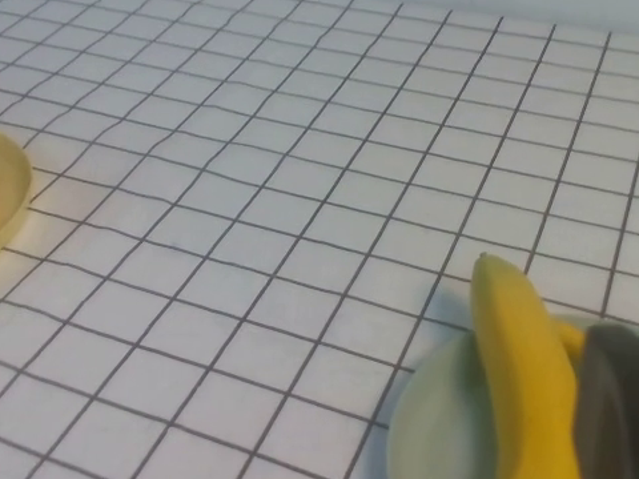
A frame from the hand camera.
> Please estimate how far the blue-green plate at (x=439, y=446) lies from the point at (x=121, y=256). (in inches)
10.4
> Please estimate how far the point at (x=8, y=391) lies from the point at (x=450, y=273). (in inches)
11.0
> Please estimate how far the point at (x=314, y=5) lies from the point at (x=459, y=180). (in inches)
14.0
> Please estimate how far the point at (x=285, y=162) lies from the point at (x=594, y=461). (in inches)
22.5
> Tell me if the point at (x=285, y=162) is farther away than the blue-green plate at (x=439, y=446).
Yes.
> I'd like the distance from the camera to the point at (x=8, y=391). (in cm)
47.5
